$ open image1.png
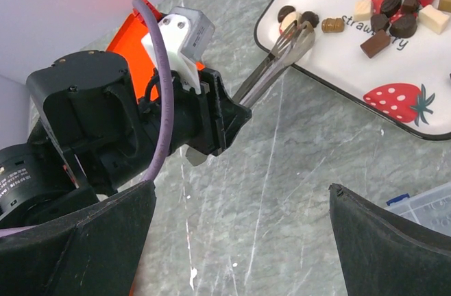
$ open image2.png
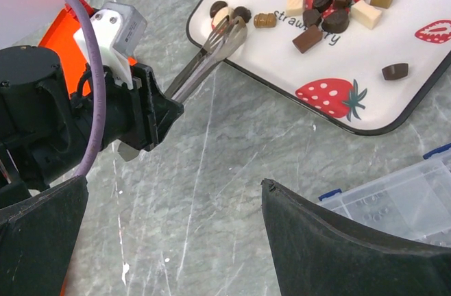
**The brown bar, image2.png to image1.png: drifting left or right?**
right

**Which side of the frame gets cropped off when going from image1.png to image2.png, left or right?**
left

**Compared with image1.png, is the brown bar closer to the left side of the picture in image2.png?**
yes

